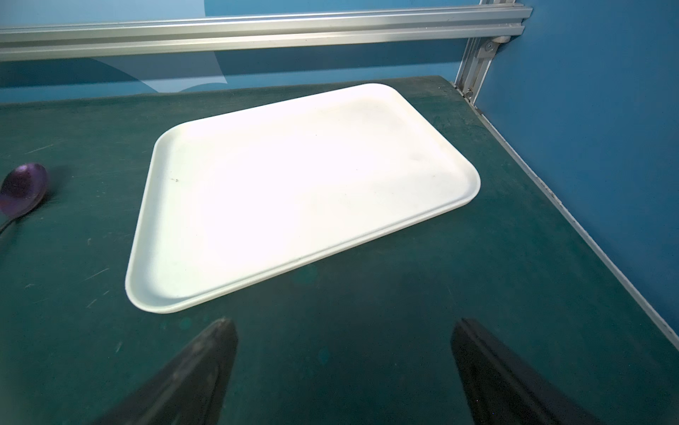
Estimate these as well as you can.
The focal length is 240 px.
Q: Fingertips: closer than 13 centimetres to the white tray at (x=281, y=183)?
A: No.
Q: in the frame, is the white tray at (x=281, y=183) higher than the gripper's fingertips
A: Yes.
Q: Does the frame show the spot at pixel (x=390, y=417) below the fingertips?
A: Yes.
